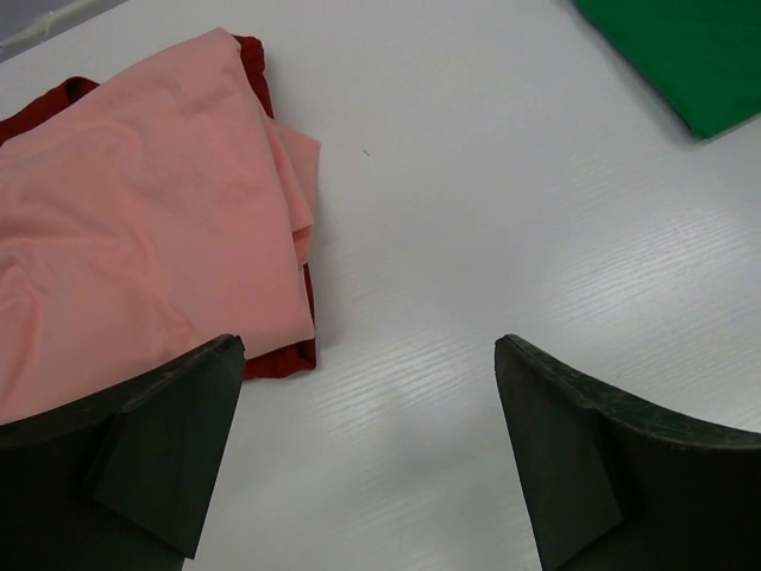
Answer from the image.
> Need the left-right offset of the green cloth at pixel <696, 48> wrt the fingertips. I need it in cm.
right 21.9 cm
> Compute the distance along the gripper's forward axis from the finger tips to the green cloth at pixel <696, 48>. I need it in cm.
24.3 cm
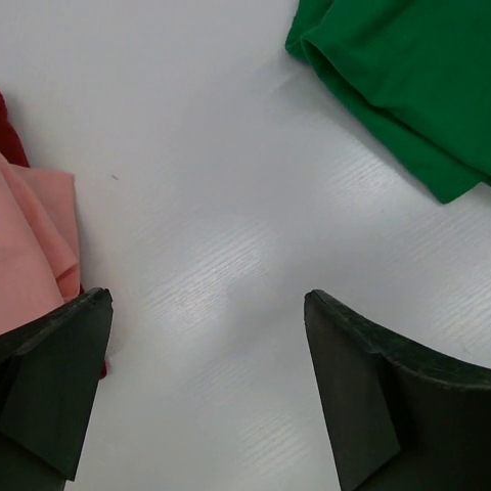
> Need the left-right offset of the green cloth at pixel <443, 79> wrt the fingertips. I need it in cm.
right 16.0 cm
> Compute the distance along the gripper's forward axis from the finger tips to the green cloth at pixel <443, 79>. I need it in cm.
18.4 cm
